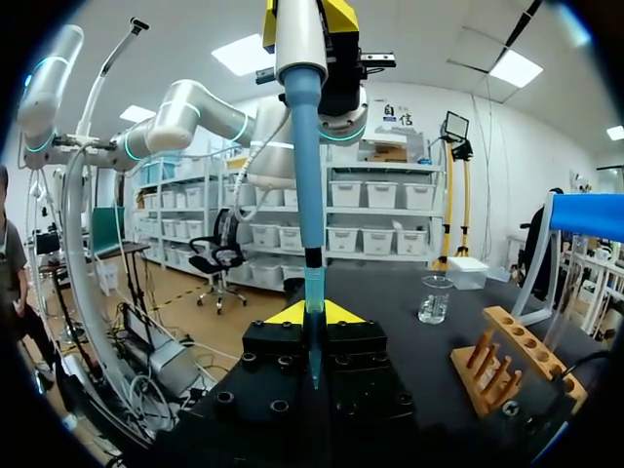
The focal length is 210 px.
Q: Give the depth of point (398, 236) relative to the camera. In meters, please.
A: Estimated at 1.74 meters.
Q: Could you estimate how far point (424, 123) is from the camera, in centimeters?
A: Maybe 200 centimeters.
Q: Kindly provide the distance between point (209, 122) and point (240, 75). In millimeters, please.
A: 2209 millimeters
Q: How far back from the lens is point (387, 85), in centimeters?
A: I'd say 205 centimeters.
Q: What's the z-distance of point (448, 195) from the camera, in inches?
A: About 59 inches.
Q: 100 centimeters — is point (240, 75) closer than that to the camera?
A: No
